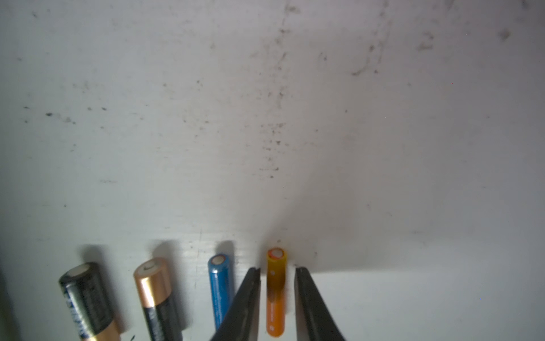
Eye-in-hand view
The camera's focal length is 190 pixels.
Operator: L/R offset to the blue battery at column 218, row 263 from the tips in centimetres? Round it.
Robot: left: 3cm
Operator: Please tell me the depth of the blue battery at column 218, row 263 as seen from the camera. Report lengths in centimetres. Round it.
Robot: 9cm
